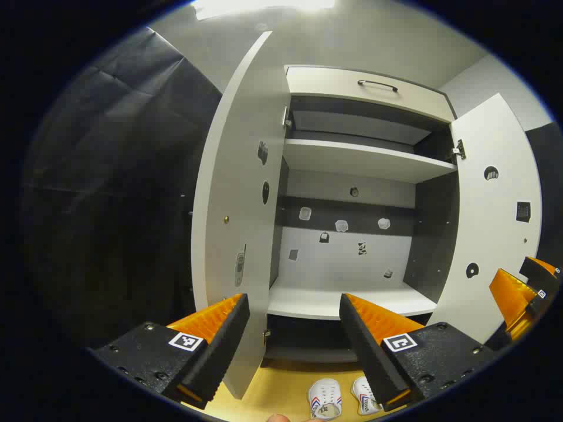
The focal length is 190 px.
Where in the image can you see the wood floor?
(278, 390)

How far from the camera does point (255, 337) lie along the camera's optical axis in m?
0.300

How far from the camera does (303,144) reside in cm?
39.8

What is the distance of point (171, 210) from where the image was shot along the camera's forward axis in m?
0.604

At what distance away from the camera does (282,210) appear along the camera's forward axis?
591 mm

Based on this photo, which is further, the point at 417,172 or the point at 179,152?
the point at 179,152

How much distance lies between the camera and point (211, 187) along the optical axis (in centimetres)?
14.0

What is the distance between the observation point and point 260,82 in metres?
0.191

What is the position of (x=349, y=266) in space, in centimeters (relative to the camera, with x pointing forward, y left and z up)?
(56.7, -22.2, -21.2)

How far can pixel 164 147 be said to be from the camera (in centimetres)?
52.9

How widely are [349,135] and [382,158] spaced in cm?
24.9

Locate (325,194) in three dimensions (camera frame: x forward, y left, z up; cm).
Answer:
(58.9, -14.2, 5.9)

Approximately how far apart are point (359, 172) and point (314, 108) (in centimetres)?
26.5

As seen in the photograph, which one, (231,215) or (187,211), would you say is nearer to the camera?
(231,215)

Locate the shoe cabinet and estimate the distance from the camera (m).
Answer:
[358,161], 0.454 m

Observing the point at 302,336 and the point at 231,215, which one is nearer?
the point at 231,215

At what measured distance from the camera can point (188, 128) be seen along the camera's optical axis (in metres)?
0.626

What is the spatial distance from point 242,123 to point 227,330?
206 millimetres

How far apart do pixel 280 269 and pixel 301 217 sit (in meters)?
0.204
